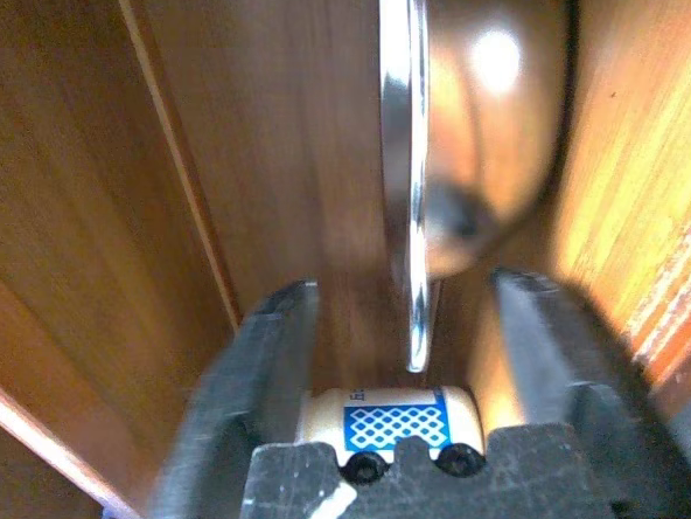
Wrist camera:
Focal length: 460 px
### Judging from the image, how far is the spot at pixel 202,422 from the spot at pixel 650,293 (metres)? Return JSON.
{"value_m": 0.084}

### How much farther into the scene does the spot at pixel 277,304 lie than the spot at pixel 284,455 (metres)? Return JSON.
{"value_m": 0.034}

### Estimate depth: the spot at pixel 643,502. Give it in metres. Return JSON.
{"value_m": 0.064}

### What's the distance from my viewpoint to the spot at pixel 650,293 (metres)? Return JSON.
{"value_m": 0.086}

### Tell me how far it is between the spot at pixel 284,455 and the spot at pixel 260,419. Give it in metres. Return JSON.
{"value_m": 0.012}

### please estimate depth for the spot at pixel 564,360
Give it in metres. Return JSON.
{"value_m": 0.077}

### Depth estimate for the spot at pixel 202,422, please. Give it in metres. Return JSON.
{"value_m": 0.072}

